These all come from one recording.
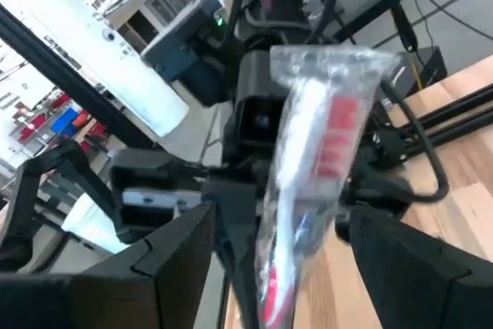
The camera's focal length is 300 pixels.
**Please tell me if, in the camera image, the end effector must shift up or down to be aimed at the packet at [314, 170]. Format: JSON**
{"result": "up"}

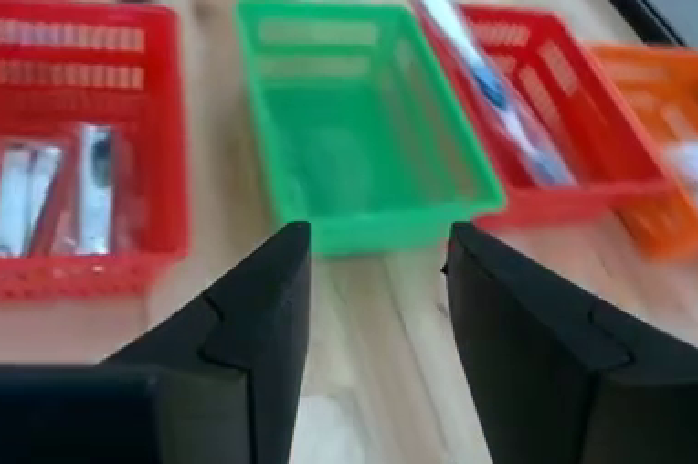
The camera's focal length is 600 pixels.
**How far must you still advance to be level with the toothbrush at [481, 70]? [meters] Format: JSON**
{"result_m": 0.267}

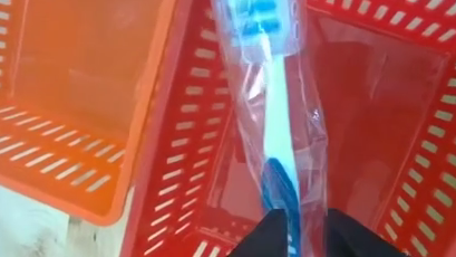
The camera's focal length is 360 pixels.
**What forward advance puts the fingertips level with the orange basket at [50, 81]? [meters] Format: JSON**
{"result_m": 0.088}

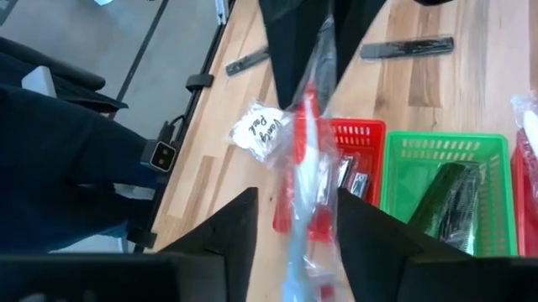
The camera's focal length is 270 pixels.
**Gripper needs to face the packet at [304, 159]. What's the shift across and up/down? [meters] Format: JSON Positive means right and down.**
{"right_m": 0.002, "down_m": -0.020}

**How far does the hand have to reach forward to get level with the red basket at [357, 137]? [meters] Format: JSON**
{"result_m": 0.249}

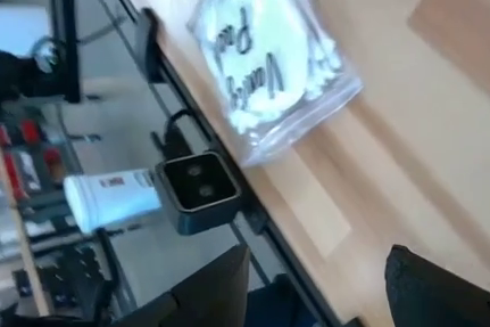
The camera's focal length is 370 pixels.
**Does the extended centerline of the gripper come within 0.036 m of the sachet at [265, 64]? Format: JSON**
{"result": false}

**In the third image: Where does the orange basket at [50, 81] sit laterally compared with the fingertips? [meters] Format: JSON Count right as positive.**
{"right_m": -0.125}

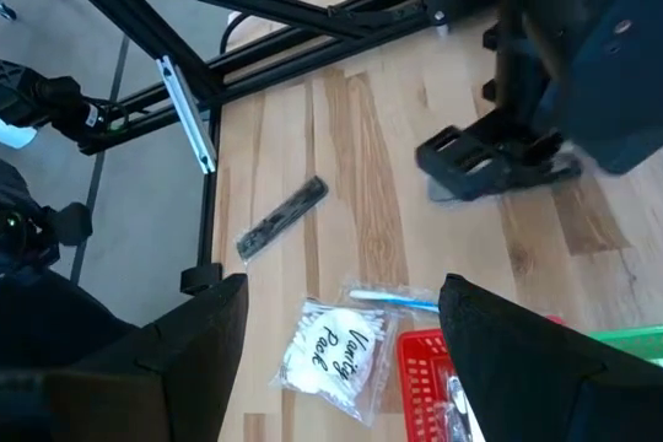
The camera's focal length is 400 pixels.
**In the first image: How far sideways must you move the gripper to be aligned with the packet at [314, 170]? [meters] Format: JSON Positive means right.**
{"right_m": 0.010}

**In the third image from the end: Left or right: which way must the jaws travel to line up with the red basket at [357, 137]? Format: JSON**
{"result": "right"}

